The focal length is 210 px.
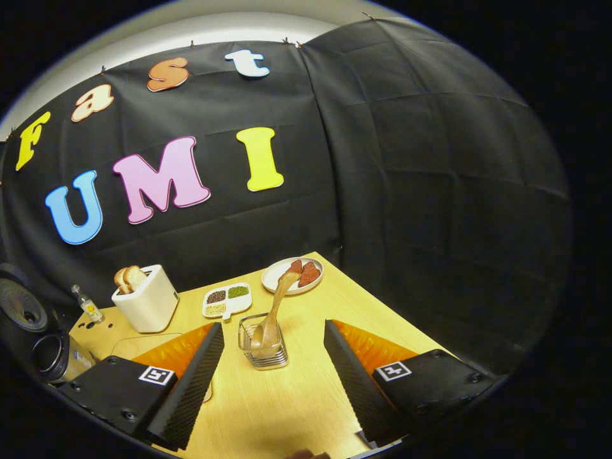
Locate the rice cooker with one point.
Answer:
(60, 356)

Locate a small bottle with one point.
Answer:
(88, 305)

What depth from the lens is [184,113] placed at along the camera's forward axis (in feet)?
1.997

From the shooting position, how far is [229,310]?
0.512 m

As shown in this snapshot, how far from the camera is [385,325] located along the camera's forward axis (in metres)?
0.387

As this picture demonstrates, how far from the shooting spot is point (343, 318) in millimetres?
440

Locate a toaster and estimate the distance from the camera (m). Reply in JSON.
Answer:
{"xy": [148, 299], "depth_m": 0.403}

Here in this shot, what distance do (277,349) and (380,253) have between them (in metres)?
0.814

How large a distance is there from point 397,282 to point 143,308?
106.5 cm

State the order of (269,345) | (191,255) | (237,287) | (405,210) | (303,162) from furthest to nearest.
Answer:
(303,162)
(405,210)
(191,255)
(237,287)
(269,345)

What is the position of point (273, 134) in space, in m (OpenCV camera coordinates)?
(-0.131, -0.502, 0.848)

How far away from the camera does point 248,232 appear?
848mm

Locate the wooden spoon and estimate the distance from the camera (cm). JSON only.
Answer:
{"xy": [275, 309], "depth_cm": 34.7}

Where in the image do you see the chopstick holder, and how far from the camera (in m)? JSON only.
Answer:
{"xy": [263, 347], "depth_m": 0.292}

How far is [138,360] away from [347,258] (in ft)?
3.700

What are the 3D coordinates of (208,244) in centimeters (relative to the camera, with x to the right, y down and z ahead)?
(-39.4, 6.9, 76.1)

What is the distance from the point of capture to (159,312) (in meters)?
0.431

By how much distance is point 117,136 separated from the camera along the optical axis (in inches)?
18.15

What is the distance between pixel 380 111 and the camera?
760 mm

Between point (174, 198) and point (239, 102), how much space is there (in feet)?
1.887

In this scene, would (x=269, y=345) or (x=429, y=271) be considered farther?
(x=429, y=271)

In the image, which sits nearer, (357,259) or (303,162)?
(303,162)
